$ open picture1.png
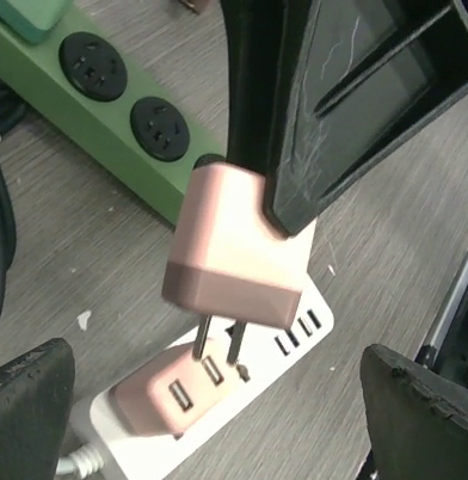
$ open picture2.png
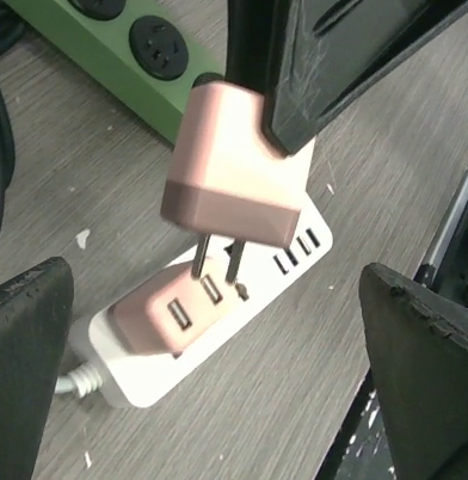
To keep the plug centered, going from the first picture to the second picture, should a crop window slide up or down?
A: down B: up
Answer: B
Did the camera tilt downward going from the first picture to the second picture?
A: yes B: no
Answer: A
